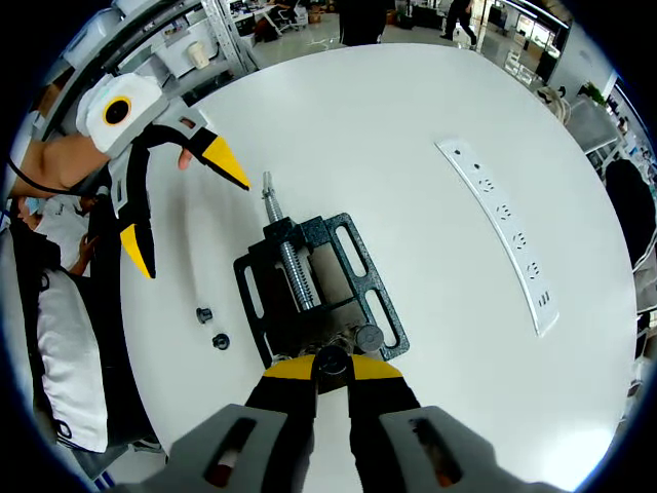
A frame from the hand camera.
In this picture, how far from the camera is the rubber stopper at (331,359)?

About 12.1 cm

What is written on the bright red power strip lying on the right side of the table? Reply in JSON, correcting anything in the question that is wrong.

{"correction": "The power strip on the right side of the table is white, not red.", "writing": null}

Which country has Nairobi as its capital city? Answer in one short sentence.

Nairobi is the capital of Kenya.

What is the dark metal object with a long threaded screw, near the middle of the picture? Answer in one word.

Vise

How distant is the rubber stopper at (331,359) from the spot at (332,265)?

About 8.9 cm

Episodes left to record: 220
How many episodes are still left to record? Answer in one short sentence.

There are 220 episodes left to record.

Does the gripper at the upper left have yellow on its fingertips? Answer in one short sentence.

Yes, its fingertips are partly yellow.

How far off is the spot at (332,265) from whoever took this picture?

About 19.1 cm

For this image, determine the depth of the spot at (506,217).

About 20.9 cm

